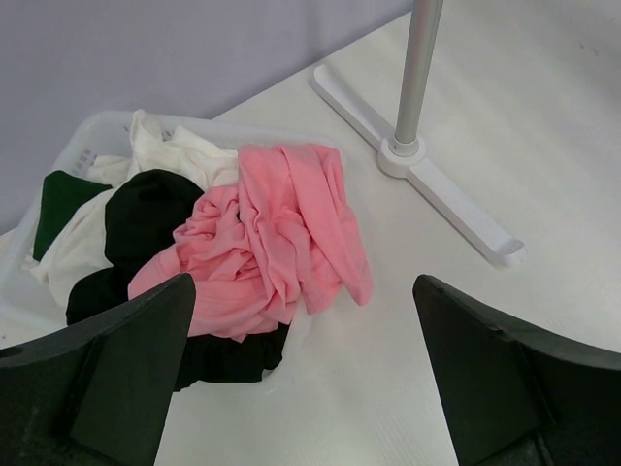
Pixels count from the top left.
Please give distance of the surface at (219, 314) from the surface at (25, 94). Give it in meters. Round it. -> roughly 0.36 meters
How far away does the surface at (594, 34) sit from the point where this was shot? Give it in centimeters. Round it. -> Looks like 51 centimeters.
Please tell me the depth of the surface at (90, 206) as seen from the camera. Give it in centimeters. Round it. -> I'd say 39 centimeters.
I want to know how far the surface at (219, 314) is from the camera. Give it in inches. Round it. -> The camera is 11 inches from the surface at (219, 314).
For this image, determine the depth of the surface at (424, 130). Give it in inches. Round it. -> Roughly 20 inches.
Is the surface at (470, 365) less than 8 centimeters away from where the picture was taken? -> Nope.
